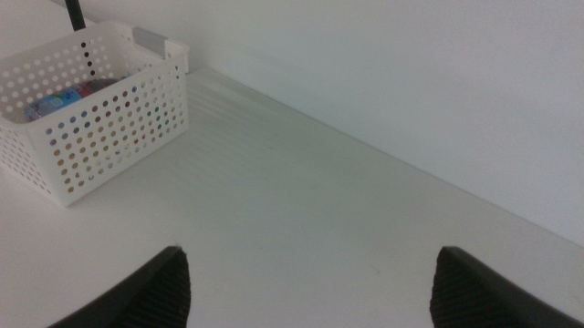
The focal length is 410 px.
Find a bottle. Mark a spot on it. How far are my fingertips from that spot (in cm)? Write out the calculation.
Where the fingertips would meet: pixel (315, 272), depth ≈ 11.9 cm
Bottle: pixel (51, 103), depth ≈ 62.7 cm
Forward = object depth - fingertip depth = 62.7 - 11.9 = 50.8 cm
Right of the fingertips ≈ -37.0 cm
Down from the fingertips ≈ -12.2 cm
Total distance = √(forward² + right² + down²) = √(50.8² + (-37.0)² + (-12.2)²) = 64.0 cm
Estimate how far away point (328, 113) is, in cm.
70.5
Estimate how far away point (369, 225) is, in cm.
54.9
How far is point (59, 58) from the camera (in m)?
0.635
